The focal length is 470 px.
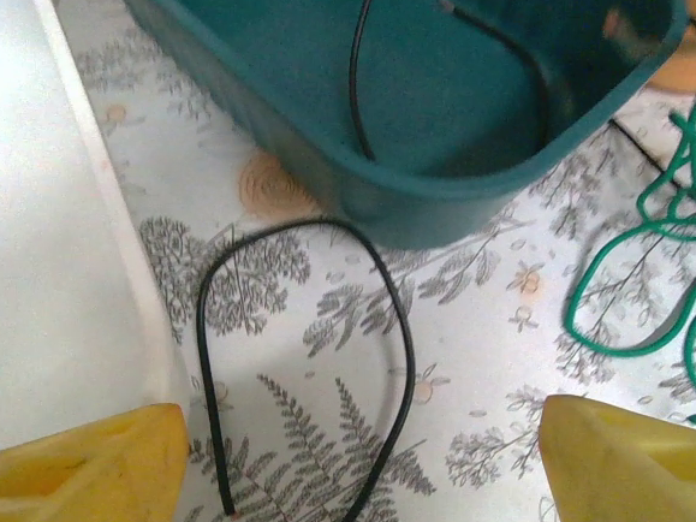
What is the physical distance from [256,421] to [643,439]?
124mm

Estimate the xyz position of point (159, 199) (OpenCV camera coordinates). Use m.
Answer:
(-0.080, -0.026, 0.199)

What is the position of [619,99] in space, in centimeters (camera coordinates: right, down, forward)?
(8.6, -5.1, 14.6)

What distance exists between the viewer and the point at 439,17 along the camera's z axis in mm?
248

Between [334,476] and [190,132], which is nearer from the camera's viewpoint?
[334,476]

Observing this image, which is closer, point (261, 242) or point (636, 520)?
point (636, 520)

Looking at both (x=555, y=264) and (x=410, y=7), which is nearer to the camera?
(x=555, y=264)

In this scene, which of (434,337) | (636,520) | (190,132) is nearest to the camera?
(636,520)

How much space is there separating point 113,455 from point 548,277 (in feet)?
0.555

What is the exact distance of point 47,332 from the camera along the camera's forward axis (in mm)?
172

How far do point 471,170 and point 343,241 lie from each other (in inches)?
2.65

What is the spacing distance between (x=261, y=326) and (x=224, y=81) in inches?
3.54

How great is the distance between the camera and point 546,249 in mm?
196

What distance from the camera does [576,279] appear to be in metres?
0.190

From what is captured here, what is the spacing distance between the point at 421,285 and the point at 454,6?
0.531 ft

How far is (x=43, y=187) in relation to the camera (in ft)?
0.643

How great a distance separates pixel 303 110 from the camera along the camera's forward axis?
0.217m

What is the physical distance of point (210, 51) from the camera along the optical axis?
5.77 inches

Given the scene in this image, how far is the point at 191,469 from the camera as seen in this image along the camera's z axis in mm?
157

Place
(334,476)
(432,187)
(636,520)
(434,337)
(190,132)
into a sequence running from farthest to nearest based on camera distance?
(190,132), (434,337), (334,476), (432,187), (636,520)

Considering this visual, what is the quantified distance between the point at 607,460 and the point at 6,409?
181mm

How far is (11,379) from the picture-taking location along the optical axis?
16.5cm

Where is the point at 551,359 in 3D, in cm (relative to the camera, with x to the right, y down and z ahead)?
(7.7, 3.7, 17.6)
